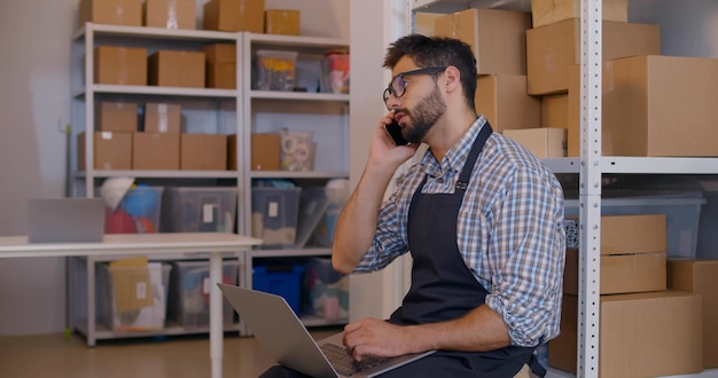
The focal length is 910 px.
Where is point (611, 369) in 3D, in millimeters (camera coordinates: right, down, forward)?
(666, 476, 2389)

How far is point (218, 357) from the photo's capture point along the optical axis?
374 centimetres

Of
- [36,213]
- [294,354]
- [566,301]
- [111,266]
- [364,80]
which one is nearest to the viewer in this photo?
[294,354]

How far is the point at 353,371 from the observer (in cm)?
204

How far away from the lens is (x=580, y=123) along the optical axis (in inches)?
91.2

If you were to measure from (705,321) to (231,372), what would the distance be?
8.19 ft

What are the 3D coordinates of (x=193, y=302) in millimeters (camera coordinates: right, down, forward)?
(-973, 670, 5324)

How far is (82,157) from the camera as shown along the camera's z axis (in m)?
5.40

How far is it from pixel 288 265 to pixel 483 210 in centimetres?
383

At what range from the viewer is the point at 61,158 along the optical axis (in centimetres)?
560

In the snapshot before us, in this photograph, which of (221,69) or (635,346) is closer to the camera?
(635,346)

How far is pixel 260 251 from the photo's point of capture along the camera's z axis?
5.55m

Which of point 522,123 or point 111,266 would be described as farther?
point 111,266

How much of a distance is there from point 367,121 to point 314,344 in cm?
244

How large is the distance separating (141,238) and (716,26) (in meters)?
2.33

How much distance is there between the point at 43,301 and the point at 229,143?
149 centimetres

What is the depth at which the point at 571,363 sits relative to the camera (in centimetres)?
256

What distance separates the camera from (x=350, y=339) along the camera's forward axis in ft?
6.91

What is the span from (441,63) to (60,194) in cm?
395

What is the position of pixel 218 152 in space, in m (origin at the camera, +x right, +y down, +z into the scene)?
(-0.85, -0.22, 5.48)

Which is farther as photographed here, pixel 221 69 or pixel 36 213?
pixel 221 69

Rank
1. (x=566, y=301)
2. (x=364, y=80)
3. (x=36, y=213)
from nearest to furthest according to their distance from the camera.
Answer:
(x=566, y=301) → (x=36, y=213) → (x=364, y=80)

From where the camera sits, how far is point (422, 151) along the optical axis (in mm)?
3240
